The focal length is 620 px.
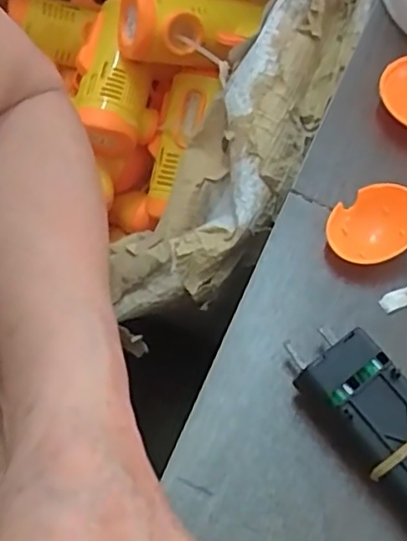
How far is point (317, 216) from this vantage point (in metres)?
0.29

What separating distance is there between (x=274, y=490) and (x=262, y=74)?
21.7cm

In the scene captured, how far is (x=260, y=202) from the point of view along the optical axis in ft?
1.04

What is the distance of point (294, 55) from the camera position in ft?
1.15

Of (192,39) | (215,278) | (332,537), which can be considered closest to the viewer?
(332,537)

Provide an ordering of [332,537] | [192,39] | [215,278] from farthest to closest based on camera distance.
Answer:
[192,39] > [215,278] > [332,537]

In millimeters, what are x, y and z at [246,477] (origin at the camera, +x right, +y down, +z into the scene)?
(17, 77, 234)

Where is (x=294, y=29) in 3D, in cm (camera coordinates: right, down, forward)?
(5.4, -14.4, 35.9)

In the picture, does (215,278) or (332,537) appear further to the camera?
(215,278)

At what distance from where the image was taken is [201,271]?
314mm

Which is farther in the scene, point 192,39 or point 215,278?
point 192,39

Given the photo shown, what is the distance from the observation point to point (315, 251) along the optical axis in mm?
279

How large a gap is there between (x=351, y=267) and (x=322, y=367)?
0.06 meters

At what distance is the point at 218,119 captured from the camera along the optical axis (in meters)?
0.35

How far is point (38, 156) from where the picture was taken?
0.864 feet

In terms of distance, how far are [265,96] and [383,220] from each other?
0.339ft

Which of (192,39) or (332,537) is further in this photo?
(192,39)

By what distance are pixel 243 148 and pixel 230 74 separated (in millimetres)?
56

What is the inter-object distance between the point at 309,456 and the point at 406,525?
4.2 centimetres

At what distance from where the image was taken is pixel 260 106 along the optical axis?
331 millimetres

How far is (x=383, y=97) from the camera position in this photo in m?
0.31

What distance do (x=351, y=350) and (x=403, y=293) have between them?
0.05 m

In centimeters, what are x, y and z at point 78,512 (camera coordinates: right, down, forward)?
(-2.8, 5.5, 14.6)
